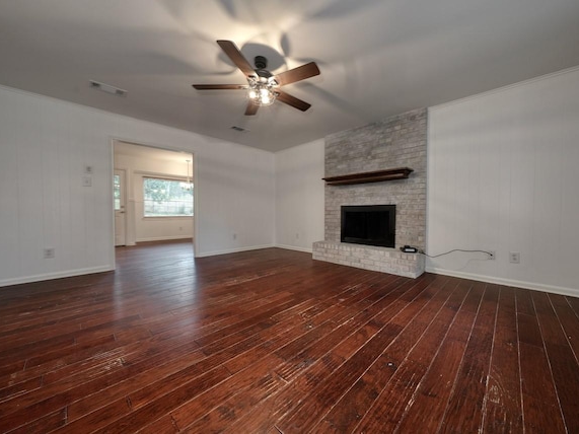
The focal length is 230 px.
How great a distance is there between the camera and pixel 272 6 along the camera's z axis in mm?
1716

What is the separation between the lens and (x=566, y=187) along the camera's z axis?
235 centimetres

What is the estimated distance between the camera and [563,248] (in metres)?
2.38

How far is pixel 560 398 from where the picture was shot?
1094 millimetres

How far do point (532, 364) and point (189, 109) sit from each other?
4.49 m

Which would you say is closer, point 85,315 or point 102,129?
point 85,315

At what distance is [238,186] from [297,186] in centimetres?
137

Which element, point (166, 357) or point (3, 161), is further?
point (3, 161)

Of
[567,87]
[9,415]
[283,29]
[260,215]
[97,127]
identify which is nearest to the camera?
[9,415]

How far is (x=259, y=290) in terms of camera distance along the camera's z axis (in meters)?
2.71

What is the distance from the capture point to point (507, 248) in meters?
2.69

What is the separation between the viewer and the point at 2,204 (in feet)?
9.87

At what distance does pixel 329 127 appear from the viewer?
4.15 meters

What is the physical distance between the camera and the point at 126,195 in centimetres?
655

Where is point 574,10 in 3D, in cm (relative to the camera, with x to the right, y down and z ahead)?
(219, -158, 162)

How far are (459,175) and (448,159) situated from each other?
284mm

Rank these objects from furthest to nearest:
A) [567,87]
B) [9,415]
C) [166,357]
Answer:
[567,87], [166,357], [9,415]

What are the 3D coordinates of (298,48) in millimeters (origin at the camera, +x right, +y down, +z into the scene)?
(99, -1600, 2130)

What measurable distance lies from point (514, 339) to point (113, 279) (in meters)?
4.45

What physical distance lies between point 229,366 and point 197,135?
4348mm

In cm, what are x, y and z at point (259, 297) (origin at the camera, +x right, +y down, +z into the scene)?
(-32, 88, 249)

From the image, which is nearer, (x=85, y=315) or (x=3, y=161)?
(x=85, y=315)

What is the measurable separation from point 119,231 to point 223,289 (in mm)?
5332
